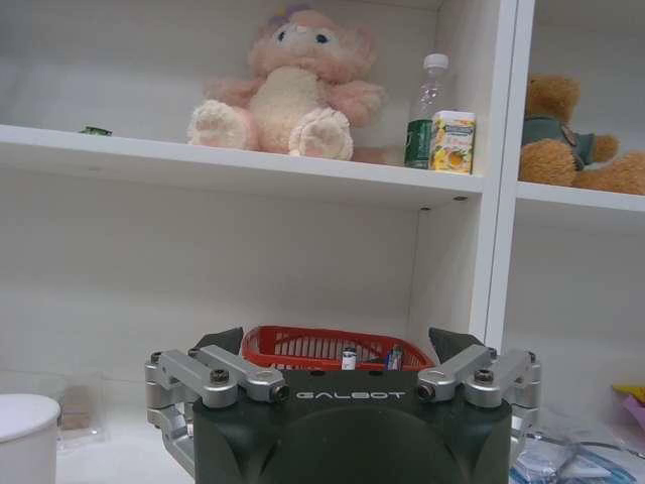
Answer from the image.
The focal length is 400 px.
In terms of depth, which comes first from the camera: pixel x=387, y=46 or pixel x=503, y=18? Reply in plain English. Going with pixel x=503, y=18.
Pixel x=387, y=46 is how far from pixel x=411, y=19? Reply in plain English. Just about 64 millimetres.
Which sits closer to the camera, pixel x=535, y=317 or pixel x=112, y=153, in this frame? Reply in plain English. Pixel x=112, y=153 is nearer the lens.
I want to know how far pixel x=411, y=19 is from the camera. Reply in plain English. 664 millimetres.
Along the viewing direction, how far away is pixel x=559, y=15? Reply in plain English. I'd say 644 millimetres.
Would you say pixel x=210, y=176 lies more than 200 millimetres from where the camera is? Yes
Pixel x=112, y=153 is how far from pixel x=210, y=176? Reply in plain English. Straight line: 120 millimetres.
how far apart pixel x=559, y=15 and pixel x=535, y=317
Reply in plain English. Best guess: 504 millimetres.
